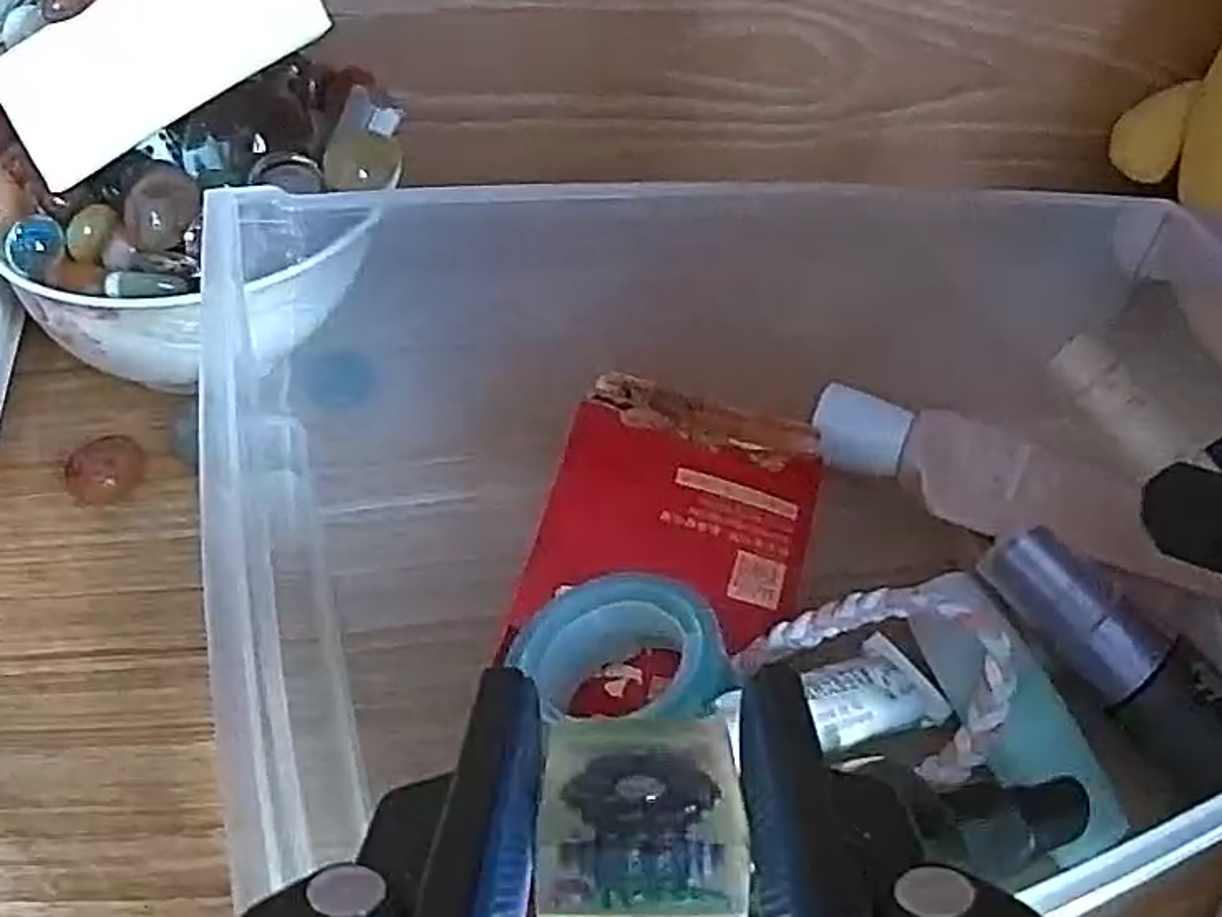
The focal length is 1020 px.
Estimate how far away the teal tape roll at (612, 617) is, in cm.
17.8
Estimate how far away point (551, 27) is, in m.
0.285
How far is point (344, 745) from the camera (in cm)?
18.4
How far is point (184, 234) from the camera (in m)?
0.198
